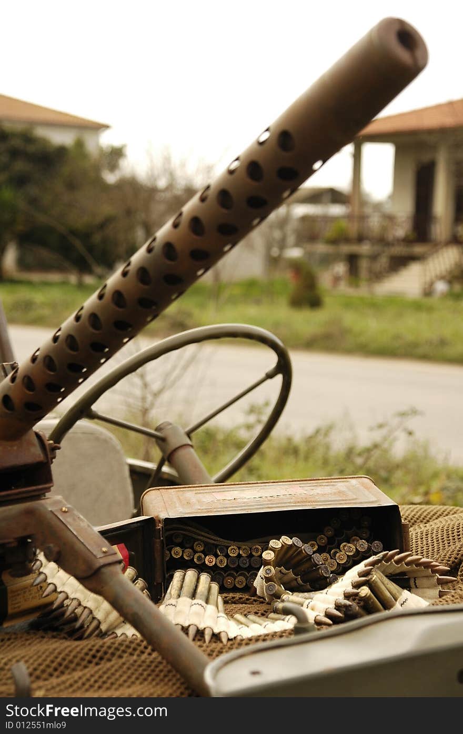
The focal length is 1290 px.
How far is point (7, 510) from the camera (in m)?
1.513
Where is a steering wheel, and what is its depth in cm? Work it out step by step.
Position in the image: (174, 345)
Opposite edges: (57, 423), (290, 372)
Size in the image = √((290 - 57)² + (423 - 372)²) = 239 px
Actual size ≈ 32.1 cm
Depth = focal length × actual size / size in the image = 1290 × 32.1 / 239 = 173.3 cm
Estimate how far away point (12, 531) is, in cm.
151.3
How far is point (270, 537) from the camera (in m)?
1.634
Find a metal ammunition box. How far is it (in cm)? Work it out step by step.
Position in the image: (267, 512)
Opposite edges: (144, 514), (397, 505)
Size in the image = √((397 - 144)² + (514 - 505)²) = 253 px
Actual size ≈ 32.0 cm
Depth = focal length × actual size / size in the image = 1290 × 32.0 / 253 = 163.2 cm
